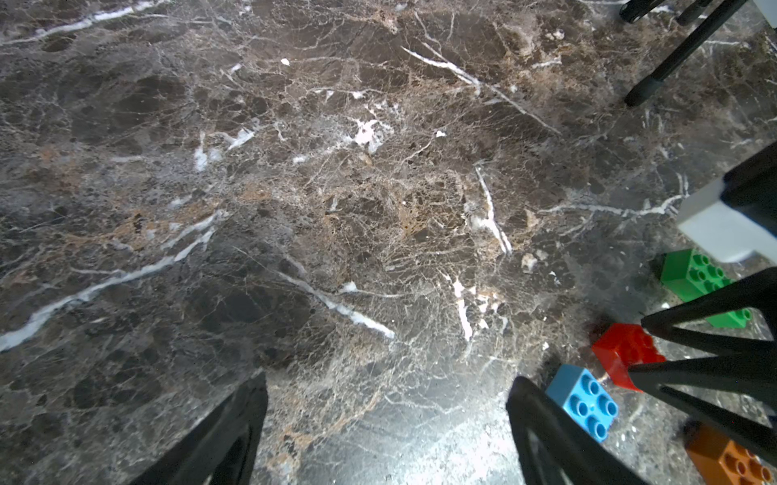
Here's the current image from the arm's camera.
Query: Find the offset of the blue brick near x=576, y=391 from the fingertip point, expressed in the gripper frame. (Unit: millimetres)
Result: 127 mm right; 78 mm down; 53 mm forward
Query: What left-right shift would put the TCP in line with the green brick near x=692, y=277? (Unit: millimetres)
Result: 260 mm right
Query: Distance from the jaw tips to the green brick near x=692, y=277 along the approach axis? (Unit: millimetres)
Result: 126 mm
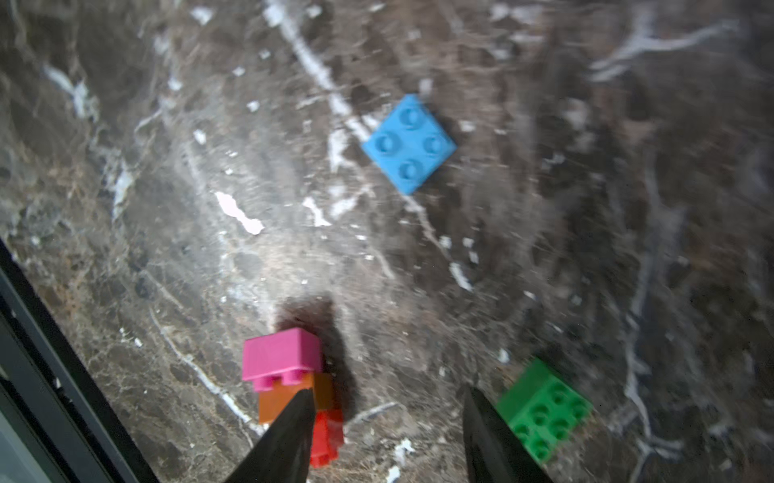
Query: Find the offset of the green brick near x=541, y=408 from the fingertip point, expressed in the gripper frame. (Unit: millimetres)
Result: 93 mm right; 63 mm down; 42 mm forward
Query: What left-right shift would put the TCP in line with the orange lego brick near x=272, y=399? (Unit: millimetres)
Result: 60 mm left
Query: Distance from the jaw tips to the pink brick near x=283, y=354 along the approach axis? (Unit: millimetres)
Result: 39 mm
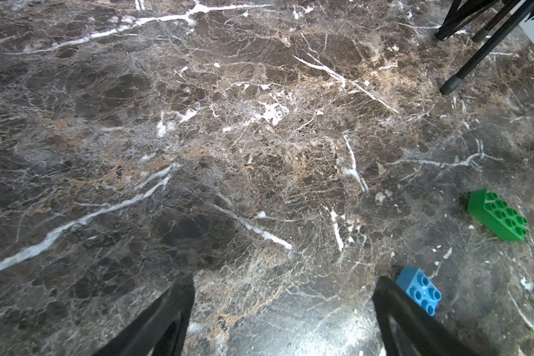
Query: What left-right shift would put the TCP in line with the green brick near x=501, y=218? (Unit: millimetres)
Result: 276 mm right
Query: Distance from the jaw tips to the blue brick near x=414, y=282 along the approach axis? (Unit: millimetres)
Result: 67 mm
